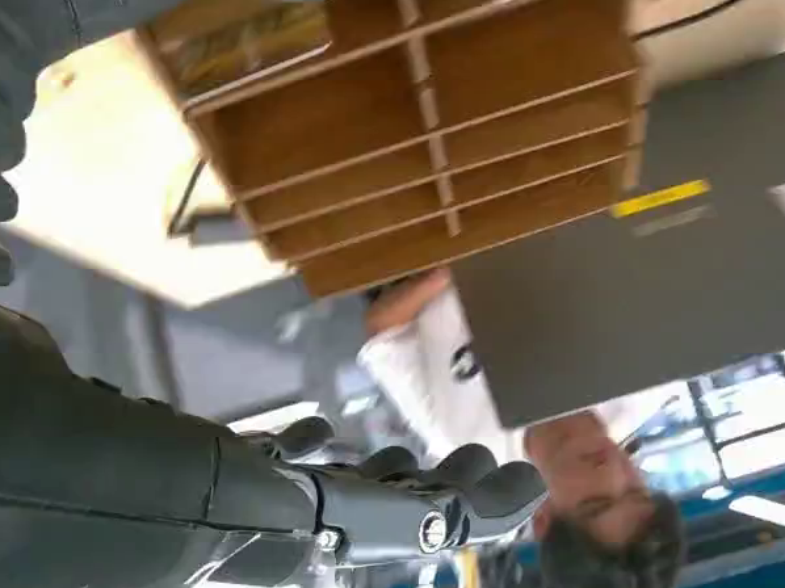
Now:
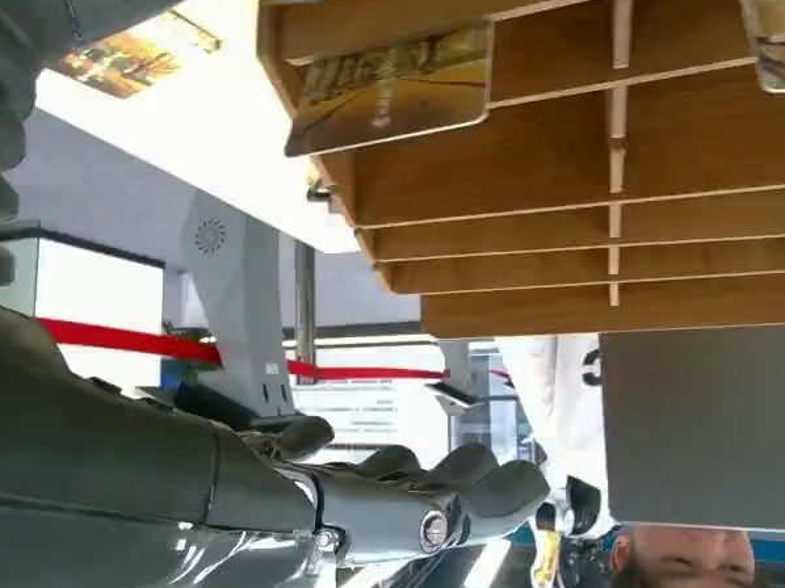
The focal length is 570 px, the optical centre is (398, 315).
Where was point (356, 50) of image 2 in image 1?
[219, 28]
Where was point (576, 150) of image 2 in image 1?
[396, 104]
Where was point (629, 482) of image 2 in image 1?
[506, 394]
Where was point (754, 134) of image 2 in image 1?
[512, 71]
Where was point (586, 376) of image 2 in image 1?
[459, 373]
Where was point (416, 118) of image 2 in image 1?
[280, 55]
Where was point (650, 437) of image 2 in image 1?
[512, 355]
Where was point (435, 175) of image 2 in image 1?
[292, 142]
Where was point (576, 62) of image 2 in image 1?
[381, 24]
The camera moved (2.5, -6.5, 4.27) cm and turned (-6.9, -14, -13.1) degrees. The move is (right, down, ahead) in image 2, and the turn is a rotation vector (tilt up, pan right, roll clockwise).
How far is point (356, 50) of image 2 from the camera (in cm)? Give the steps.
In image 1: (219, 28)
Lens distortion: small
Corrected for the turn = (219, 28) rotated by (6.9, 14, 13.1) degrees = (435, -72)
Parallax in y = -72 − 50 = -122 px
Pixels from centre = -72 − 315 = -387 px
Depth = (focal length × move down − pixels from centre × move ahead) / parallax = (570 × (-6.5) − (-387) × 4.27) / (-122) = (-3705 − (-1652.49)) / (-122) = -2052.51 / (-122) = 16.8 cm
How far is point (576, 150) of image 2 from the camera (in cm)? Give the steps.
In image 1: (396, 104)
Lens distortion: small
Corrected for the turn = (396, 104) rotated by (6.9, 14, 13.1) degrees = (603, 34)
Parallax in y = 34 − 150 = -116 px
Pixels from centre = 34 − 315 = -281 px
Depth = (focal length × move down − pixels from centre × move ahead) / parallax = (570 × (-6.5) − (-281) × 4.27) / (-116) = (-3705 − (-1199.87)) / (-116) = -2505.13 / (-116) = 21.6 cm
